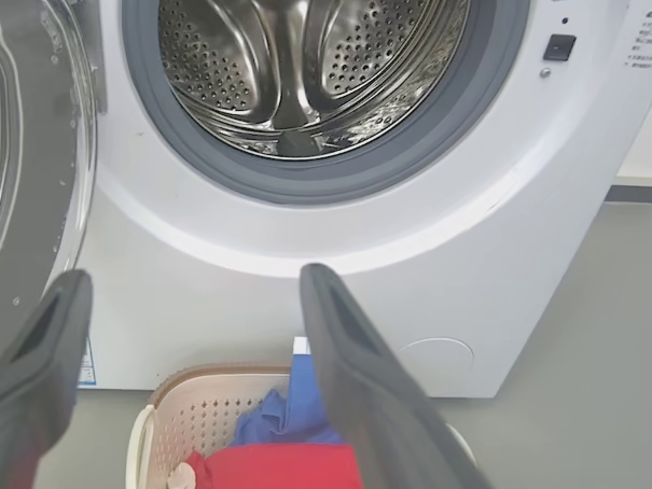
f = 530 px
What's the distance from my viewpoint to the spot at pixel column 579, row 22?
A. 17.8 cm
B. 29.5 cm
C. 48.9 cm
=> C
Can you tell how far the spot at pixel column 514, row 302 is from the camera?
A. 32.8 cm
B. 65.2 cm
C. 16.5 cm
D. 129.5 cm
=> B
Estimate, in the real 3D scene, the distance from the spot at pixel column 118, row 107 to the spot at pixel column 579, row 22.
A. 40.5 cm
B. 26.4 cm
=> A
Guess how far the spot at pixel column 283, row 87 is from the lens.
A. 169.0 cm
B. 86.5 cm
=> B
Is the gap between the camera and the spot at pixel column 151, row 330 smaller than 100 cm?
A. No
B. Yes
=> B
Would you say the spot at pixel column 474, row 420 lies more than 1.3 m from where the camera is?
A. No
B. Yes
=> A
